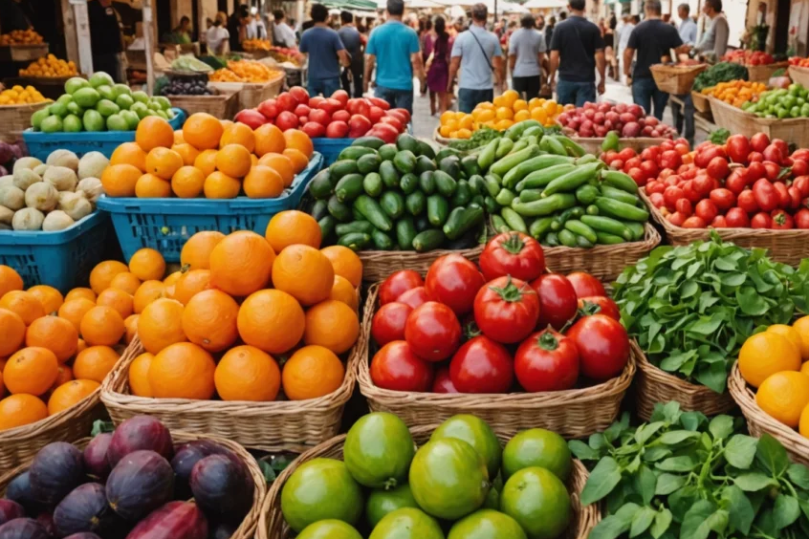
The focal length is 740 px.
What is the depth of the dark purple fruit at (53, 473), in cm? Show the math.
Endpoints: (55, 442), (55, 504)
Actual size ~ 16.3 cm
Size in the image = 504 - 442 = 62 px
Depth = focal length * actual size / size in the image = 740 * 16.3 / 62 = 194.5 cm
